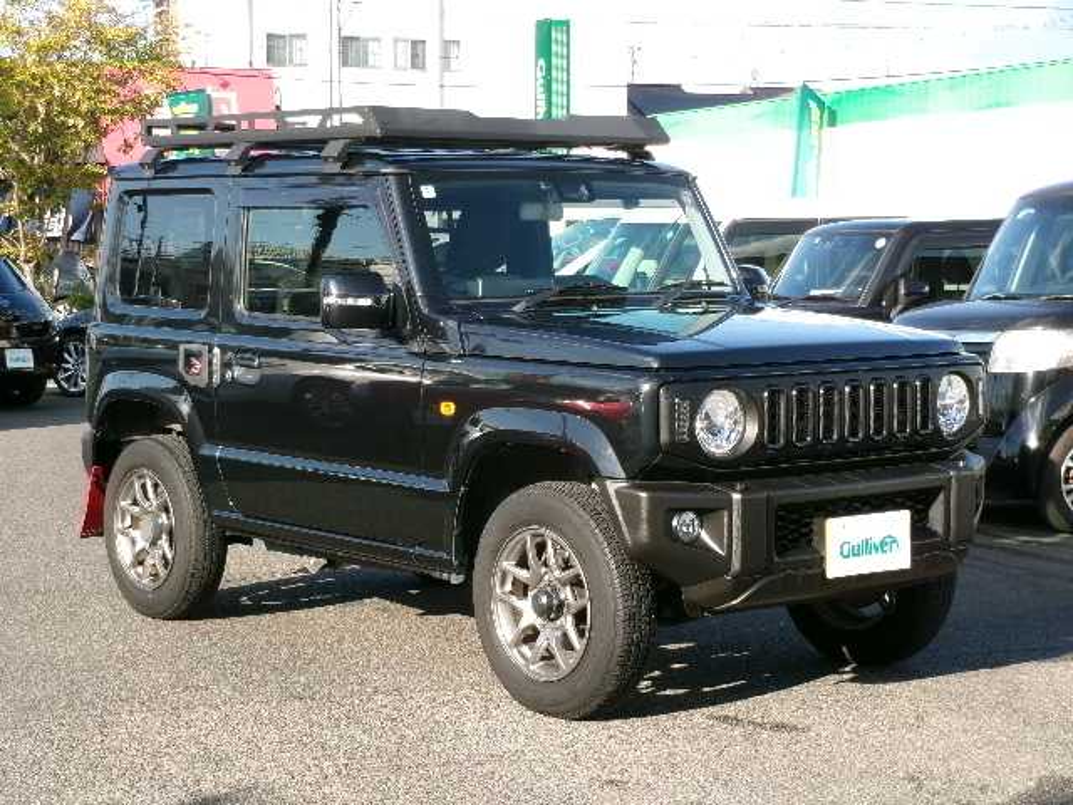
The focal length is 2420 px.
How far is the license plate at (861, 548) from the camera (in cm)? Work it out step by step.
Edges: (823, 544), (911, 544)
Physical size: about 25.0 cm
Size in the image = 911 - 823 = 88 px
Distance from the camera = focal length * physical size / size in the image = 2420 * 25.0 / 88 = 687.5 cm
